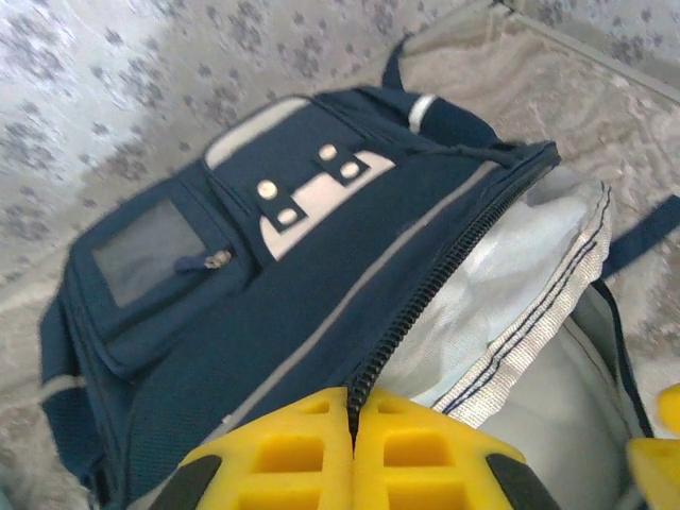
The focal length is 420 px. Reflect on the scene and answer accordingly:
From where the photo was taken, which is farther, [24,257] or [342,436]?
[24,257]

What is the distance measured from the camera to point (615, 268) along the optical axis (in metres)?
0.341

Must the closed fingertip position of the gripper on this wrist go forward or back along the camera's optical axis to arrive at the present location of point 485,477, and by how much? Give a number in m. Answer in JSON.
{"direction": "back", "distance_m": 0.036}

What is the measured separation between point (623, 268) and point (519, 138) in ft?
0.532

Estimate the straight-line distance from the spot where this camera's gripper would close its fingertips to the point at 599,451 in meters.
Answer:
0.247

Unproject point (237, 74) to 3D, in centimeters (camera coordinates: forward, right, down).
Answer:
(44.3, -11.5, -19.3)

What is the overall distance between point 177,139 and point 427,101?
0.885ft

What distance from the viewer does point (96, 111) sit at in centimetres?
38.1

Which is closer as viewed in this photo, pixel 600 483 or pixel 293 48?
pixel 600 483

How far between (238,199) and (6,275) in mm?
295

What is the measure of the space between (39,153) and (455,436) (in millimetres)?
445

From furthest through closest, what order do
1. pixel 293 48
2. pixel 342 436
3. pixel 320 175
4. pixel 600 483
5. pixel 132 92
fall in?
1. pixel 293 48
2. pixel 132 92
3. pixel 320 175
4. pixel 600 483
5. pixel 342 436

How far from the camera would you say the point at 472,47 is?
504 mm

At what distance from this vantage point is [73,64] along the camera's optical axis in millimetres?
347

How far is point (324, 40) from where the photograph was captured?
480 mm

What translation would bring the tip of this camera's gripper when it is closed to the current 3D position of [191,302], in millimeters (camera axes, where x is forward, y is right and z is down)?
(206, -112, -1)

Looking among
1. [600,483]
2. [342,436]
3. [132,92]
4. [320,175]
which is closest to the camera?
[342,436]

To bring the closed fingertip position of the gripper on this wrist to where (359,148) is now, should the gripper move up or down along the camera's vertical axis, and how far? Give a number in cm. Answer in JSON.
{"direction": "up", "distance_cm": 12.2}

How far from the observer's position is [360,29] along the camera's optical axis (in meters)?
0.499

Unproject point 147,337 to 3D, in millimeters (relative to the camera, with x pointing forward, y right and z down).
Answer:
(293, -140, 58)

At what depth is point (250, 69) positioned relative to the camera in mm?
447

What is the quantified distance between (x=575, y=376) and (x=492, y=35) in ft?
1.402

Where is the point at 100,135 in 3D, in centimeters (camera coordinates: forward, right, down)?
(39.8, -23.6, -11.6)

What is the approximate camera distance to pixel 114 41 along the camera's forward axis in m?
0.354

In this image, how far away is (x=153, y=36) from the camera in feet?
1.212

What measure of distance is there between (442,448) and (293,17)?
1.547ft

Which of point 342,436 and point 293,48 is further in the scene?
point 293,48
